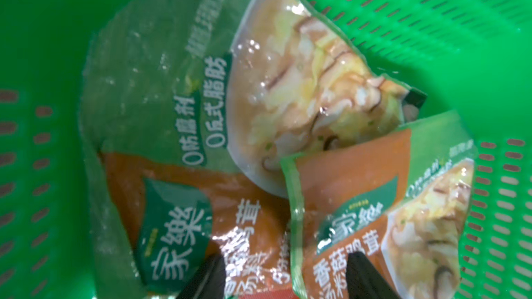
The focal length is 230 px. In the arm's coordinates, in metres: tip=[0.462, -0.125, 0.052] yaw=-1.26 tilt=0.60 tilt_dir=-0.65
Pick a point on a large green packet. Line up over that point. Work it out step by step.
Large green packet: at (212, 94)
Where the gripper would land: (289, 257)
Error right in the image ≈ -0.027 m
Error up in the image ≈ 0.062 m
Image right, in the arm's axes = (cos(yaw), sin(yaw)) = (cos(-1.26), sin(-1.26)) = (0.306, -0.952)
Image up, in the arm's axes = (-sin(yaw), cos(yaw)) = (0.952, 0.306)
Move = error right × image right + error up × image up = -0.027 × (0.306, -0.952) + 0.062 × (0.952, 0.306) = (0.051, 0.045) m
Target = tip + move = (0.462, -0.125) + (0.051, 0.045) = (0.513, -0.080) m
Distance to move = √(0.051² + 0.045²) = 0.068 m
Lined up before moving (within 0.02 m)? 0.068 ≥ 0.02, so no
